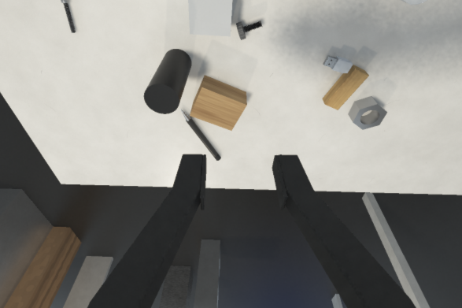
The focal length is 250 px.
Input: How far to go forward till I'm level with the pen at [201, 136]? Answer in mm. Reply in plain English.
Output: The pen at [201, 136] lies ahead of the gripper tips, along the gripper axis, by 211 mm.
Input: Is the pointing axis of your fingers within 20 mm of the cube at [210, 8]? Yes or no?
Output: No
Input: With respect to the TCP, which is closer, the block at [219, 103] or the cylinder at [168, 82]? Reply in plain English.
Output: Weighing the block at [219, 103] against the cylinder at [168, 82], the one closer to the hand is the cylinder.
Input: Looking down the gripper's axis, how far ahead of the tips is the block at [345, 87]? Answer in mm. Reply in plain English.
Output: Moving straight along its axis, the tool tip reaches the level of the block at [345, 87] after 195 mm.
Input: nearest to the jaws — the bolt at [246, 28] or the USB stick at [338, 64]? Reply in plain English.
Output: Measured against the bolt at [246, 28] and the USB stick at [338, 64], the gripper tips sit closer to the bolt.
